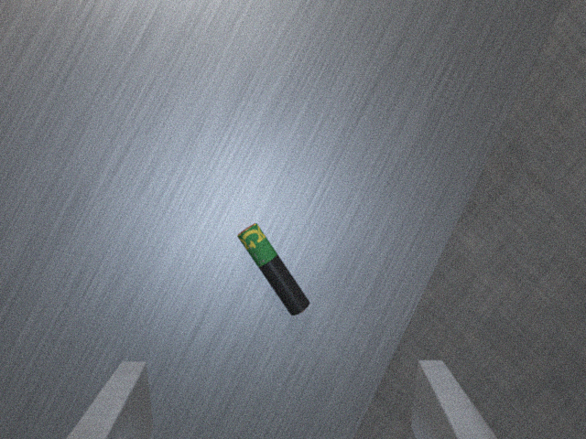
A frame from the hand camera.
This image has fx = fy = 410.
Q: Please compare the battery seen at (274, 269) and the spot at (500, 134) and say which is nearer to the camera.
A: The battery seen at (274, 269)
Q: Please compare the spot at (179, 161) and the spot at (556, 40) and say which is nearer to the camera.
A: The spot at (179, 161)
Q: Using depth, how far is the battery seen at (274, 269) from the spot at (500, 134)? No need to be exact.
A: 13 cm
